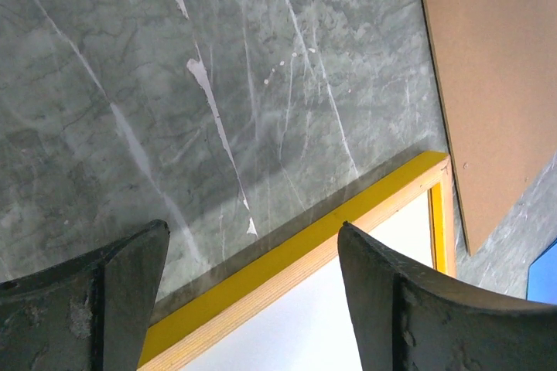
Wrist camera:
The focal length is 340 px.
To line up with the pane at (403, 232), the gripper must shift right.
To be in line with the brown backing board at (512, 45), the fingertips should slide 22.0 cm to the right.
